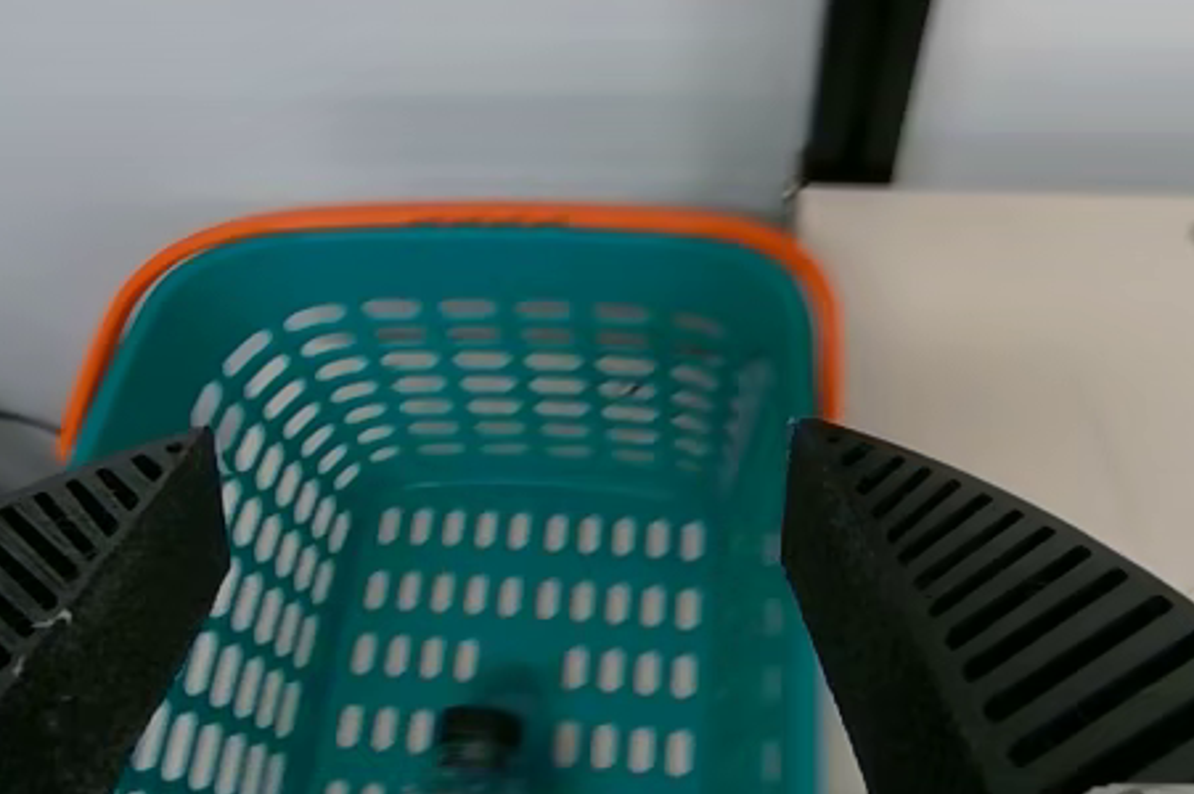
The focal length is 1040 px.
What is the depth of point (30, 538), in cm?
10.6
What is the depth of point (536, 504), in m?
0.562
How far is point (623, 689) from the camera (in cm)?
50.9
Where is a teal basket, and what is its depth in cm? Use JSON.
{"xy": [501, 438], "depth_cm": 53.9}
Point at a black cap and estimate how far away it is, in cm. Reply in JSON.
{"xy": [491, 723], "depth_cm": 45.5}
